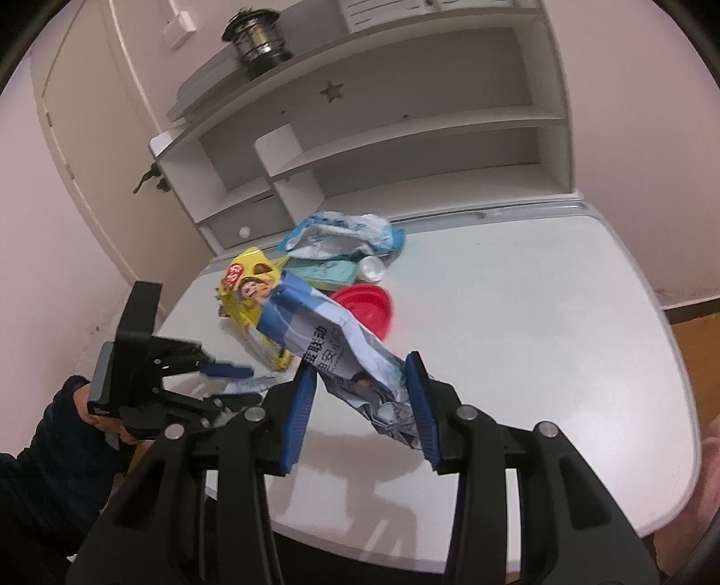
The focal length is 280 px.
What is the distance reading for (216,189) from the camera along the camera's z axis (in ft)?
1.943

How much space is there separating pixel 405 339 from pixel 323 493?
0.153 metres

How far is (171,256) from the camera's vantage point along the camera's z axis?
0.935 m

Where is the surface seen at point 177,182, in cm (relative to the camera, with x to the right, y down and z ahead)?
(-40.8, -25.4, 48.0)

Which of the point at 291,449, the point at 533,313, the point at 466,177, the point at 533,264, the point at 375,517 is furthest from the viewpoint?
the point at 466,177

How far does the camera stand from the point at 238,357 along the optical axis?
12.37 inches

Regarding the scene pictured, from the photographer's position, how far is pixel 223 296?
0.307 meters

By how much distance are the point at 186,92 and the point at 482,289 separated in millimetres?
698

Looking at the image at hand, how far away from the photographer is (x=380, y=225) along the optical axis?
34.2 cm

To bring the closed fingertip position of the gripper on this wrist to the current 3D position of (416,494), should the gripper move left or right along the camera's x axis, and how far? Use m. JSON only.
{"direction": "right", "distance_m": 0.037}

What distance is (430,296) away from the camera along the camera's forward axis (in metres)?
0.276

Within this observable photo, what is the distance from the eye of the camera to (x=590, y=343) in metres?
0.170

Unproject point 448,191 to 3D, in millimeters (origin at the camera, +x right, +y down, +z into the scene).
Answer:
(149, -178, 429)

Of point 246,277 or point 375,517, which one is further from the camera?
point 246,277

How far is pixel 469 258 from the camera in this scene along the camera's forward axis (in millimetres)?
296

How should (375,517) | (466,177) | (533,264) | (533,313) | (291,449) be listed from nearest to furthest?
(291,449) < (375,517) < (533,313) < (533,264) < (466,177)

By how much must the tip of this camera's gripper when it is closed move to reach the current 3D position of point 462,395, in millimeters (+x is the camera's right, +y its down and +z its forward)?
(77, 40, 63)

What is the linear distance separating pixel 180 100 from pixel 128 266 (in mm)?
1159

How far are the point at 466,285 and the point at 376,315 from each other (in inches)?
3.86

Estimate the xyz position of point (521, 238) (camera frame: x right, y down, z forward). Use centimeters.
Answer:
(19.3, -6.8, 28.6)

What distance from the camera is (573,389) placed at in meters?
0.153

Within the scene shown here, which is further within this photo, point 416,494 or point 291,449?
point 416,494

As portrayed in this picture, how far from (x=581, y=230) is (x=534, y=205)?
85 millimetres

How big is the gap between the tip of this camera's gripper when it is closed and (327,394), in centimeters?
12.4

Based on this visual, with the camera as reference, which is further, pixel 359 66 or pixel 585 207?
pixel 359 66

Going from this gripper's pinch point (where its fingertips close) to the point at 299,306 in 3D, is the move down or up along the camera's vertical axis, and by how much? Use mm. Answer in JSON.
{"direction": "up", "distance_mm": 33}

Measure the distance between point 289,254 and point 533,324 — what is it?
284mm
